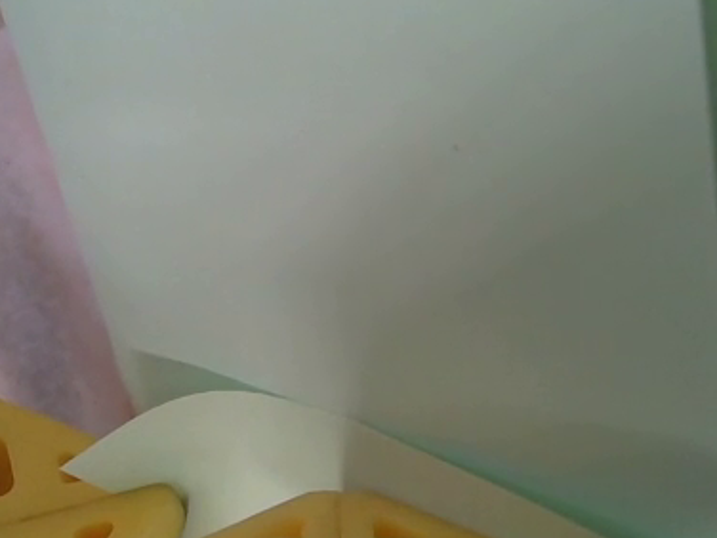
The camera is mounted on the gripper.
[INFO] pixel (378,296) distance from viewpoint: 7.8 cm
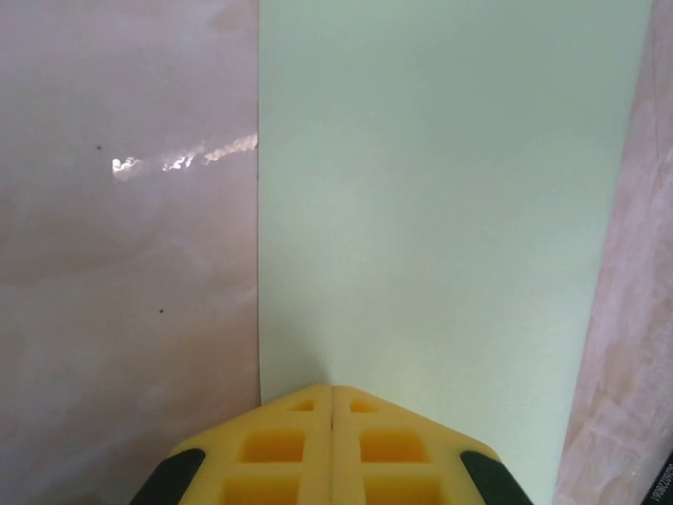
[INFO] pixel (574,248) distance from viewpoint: 15.9 cm
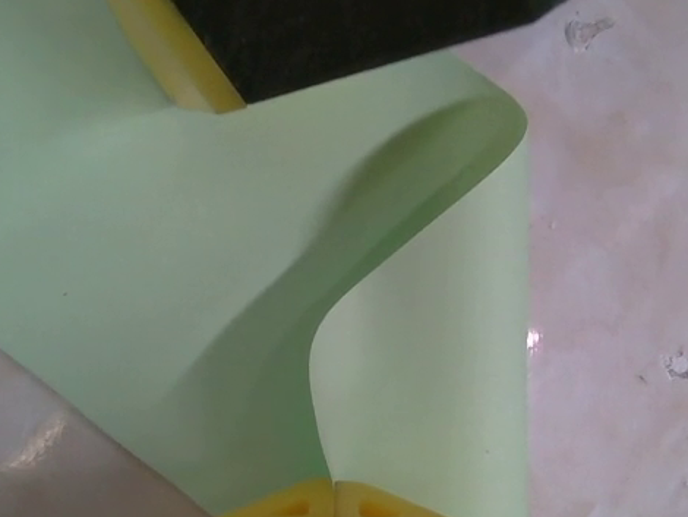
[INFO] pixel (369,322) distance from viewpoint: 9.9 cm
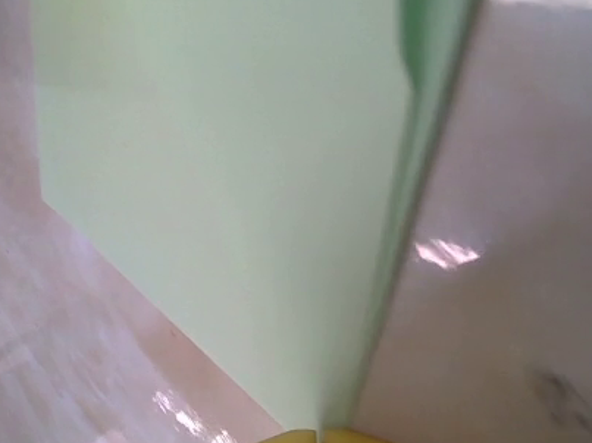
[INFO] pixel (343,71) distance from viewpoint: 6.9 cm
